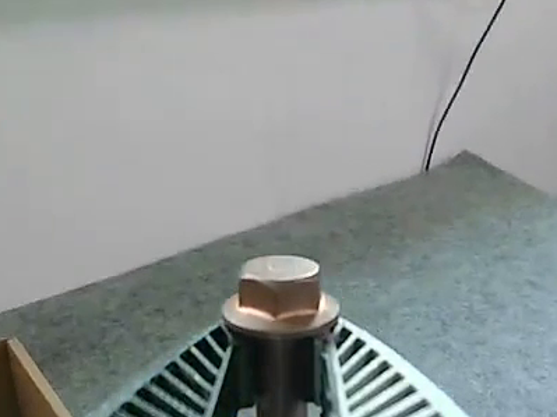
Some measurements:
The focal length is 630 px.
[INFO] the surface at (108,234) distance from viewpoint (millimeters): 472
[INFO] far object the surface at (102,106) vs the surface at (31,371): surface at (102,106)
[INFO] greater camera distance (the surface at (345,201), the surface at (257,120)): surface at (345,201)
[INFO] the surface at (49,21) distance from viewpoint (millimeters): 393
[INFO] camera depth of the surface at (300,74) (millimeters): 536
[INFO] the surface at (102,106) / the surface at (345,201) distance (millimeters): 285
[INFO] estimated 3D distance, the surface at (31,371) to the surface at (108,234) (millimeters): 181
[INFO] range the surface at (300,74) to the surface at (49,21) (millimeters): 213
